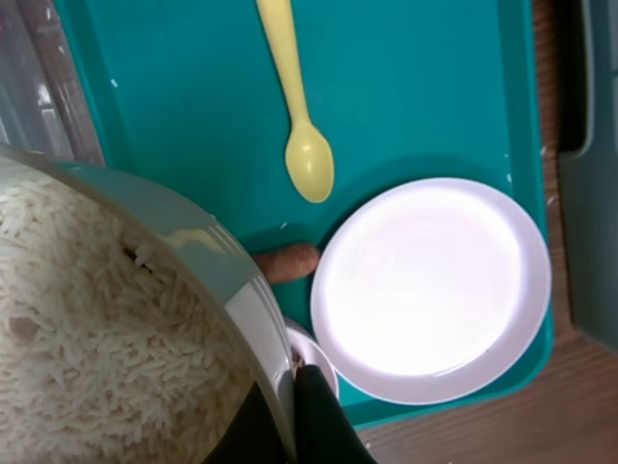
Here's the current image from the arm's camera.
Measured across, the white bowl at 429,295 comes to 18.6 cm.
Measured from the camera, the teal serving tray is 29.6 cm away.
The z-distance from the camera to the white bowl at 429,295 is 33.9 cm.
